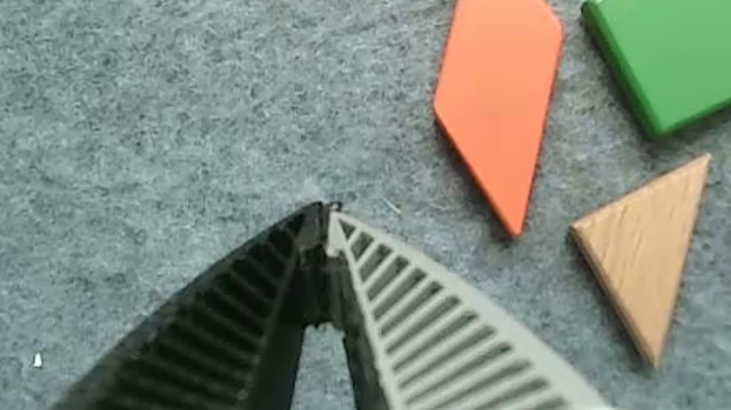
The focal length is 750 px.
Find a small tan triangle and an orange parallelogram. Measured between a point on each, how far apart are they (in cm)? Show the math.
Small tan triangle: at (636, 239), depth ≈ 16.4 cm
Orange parallelogram: at (503, 47), depth ≈ 17.1 cm
Offset across the image ≈ 5.1 cm
Depth offset = 17.1 - 16.4 = 0.7 cm
Total distance = √(offset across the image² + depth offset²) = √(5.1² + 0.7²) = 5.1 cm
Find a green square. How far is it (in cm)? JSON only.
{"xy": [691, 44], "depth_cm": 16.9}
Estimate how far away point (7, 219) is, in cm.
18.4
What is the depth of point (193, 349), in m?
0.094
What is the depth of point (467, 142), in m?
0.169
